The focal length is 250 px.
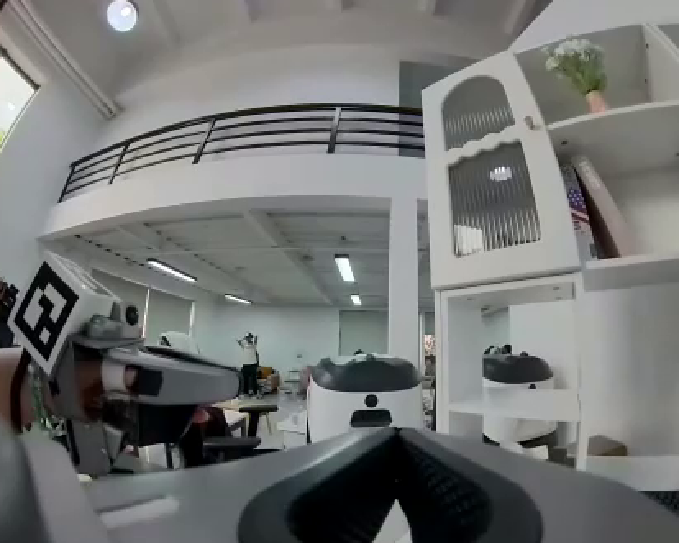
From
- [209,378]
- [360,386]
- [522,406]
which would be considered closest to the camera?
[209,378]

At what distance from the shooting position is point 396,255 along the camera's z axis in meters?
1.930

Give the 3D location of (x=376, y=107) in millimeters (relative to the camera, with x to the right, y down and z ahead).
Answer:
(331, -1850, 2584)

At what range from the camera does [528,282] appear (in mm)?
366

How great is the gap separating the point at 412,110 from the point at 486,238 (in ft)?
9.094

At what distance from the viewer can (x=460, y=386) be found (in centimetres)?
46.5

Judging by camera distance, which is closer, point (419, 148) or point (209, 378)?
point (209, 378)

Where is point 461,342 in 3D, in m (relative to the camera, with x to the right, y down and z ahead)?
(0.278, 0.160, 0.505)

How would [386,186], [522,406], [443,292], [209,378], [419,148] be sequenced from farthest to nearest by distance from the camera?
[419,148] > [386,186] > [443,292] > [522,406] > [209,378]

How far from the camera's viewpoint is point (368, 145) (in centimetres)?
248.6

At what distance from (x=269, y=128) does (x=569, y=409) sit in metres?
3.264

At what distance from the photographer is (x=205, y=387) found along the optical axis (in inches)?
6.93

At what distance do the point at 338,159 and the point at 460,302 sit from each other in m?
2.019

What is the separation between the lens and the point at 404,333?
175.4 cm

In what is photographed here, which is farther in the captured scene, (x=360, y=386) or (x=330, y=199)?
(x=330, y=199)

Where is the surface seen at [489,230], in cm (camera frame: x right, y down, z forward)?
(29.8, -9.3, 44.4)

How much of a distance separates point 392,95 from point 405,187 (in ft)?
5.094

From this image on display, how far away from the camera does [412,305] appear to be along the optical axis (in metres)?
1.803

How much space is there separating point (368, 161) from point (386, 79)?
164.5cm

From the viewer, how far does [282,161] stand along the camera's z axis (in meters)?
2.277

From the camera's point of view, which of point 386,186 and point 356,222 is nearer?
point 386,186

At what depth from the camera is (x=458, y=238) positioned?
495mm

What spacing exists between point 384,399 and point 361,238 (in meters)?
2.688
